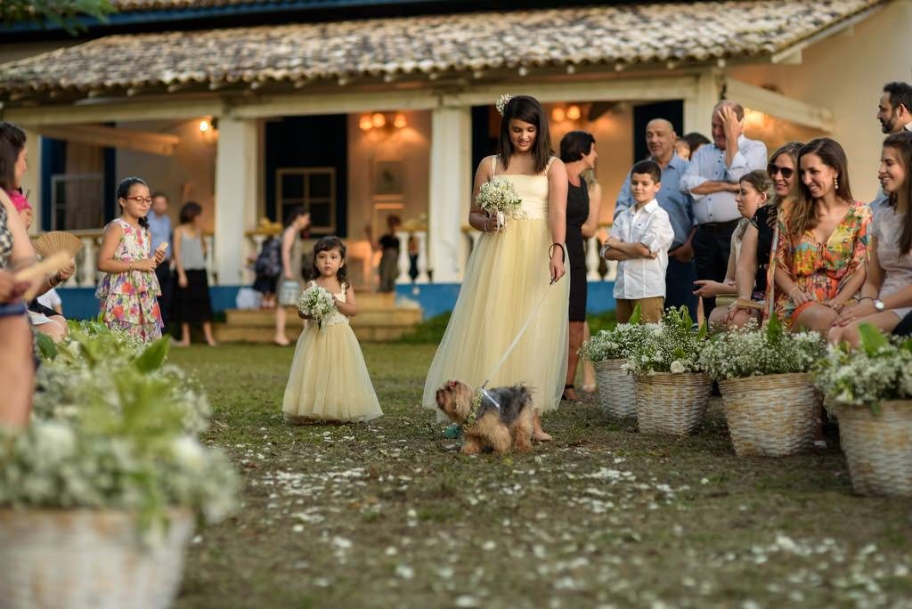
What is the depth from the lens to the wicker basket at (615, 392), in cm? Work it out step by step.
Edge pixels: (614, 359), (618, 419)
Actual size across the line of sight ≈ 39.9 cm
Size in the image = √((618 - 614)² + (419 - 359)²) = 60 px
Focal length ≈ 1270 px
Depth = focal length × actual size / size in the image = 1270 × 39.9 / 60 = 844.5 cm
